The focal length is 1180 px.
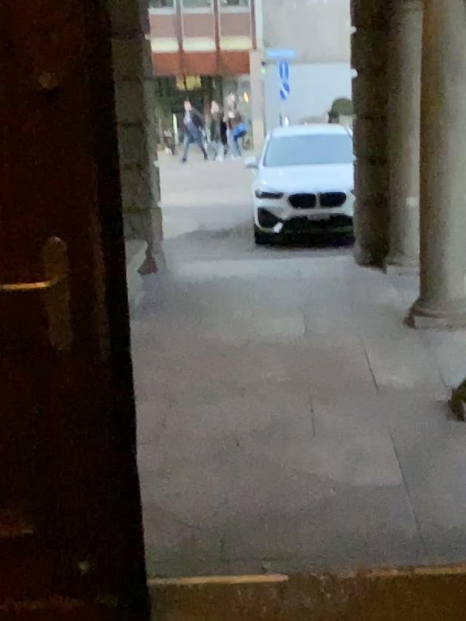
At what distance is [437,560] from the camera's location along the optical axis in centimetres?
341

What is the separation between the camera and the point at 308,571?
333 cm

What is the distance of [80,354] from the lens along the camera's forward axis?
2623mm

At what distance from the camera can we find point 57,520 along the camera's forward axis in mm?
2706

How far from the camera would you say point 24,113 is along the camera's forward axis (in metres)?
2.53
